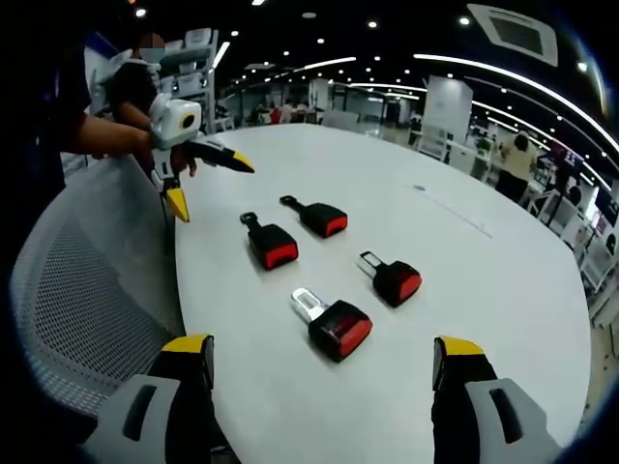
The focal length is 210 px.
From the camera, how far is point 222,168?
605 mm

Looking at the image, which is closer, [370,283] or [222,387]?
[222,387]

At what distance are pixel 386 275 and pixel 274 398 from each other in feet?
0.60

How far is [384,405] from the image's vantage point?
135mm

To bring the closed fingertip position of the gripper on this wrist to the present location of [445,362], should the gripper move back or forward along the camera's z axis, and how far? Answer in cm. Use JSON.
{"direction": "back", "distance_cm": 5.3}

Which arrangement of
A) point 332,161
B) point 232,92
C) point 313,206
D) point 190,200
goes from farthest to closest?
point 232,92
point 332,161
point 190,200
point 313,206

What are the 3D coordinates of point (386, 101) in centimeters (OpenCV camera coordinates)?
(196.0, -384.9, 450.0)

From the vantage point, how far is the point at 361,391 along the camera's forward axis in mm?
148

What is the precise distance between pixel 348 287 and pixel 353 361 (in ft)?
0.32

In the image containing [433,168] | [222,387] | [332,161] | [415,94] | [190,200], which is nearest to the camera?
[222,387]

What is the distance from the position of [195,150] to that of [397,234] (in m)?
0.37

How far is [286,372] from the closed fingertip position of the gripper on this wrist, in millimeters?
79

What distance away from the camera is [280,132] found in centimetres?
121.1

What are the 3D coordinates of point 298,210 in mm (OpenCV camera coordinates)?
(-32, -57, 380)

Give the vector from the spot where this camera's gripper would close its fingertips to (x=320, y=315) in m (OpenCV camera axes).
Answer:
(0.001, 0.010, 0.064)

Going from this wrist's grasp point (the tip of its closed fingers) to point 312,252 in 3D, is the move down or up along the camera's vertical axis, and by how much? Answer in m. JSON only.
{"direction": "up", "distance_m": 0.044}

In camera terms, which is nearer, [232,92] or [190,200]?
[190,200]

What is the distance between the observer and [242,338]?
0.614 feet

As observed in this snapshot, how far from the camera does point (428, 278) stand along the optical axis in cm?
26.2

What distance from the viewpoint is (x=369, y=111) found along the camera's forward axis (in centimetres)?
483.6

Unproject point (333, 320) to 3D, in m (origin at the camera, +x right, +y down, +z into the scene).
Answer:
(0.016, 0.073, 0.179)

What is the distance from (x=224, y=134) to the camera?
4.194 ft

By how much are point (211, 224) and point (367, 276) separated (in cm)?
28.5

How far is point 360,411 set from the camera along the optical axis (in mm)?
133

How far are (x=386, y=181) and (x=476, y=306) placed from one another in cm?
43.4

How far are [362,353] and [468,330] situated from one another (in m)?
0.15
